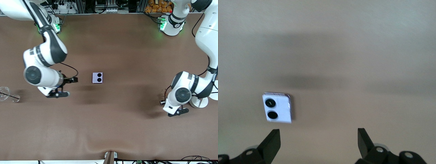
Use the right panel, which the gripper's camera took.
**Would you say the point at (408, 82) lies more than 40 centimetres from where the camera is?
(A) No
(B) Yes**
A

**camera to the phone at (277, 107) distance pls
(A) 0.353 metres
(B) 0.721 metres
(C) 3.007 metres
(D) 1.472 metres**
A

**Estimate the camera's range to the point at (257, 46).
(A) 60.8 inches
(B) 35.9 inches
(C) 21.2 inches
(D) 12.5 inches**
D

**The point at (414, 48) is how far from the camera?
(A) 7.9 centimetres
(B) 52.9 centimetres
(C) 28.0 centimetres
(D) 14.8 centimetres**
C

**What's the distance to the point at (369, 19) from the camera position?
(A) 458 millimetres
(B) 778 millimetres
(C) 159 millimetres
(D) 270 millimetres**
D

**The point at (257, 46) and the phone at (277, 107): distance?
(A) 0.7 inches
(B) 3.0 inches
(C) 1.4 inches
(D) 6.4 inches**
D

